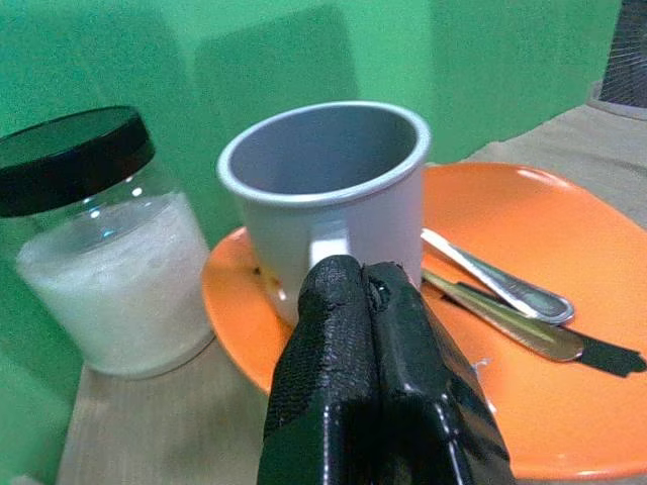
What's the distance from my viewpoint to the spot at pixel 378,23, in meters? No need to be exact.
It's 0.33 meters away.

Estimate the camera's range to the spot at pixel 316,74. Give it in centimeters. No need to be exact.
That's 33 centimeters.

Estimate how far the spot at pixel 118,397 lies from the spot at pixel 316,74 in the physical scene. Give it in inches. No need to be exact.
Approximately 11 inches.

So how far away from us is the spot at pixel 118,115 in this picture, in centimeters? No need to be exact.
22 centimeters, roughly.

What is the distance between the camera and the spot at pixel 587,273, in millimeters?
It's roughly 201 millimeters from the lens.

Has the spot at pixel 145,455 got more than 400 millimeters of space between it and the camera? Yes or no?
no

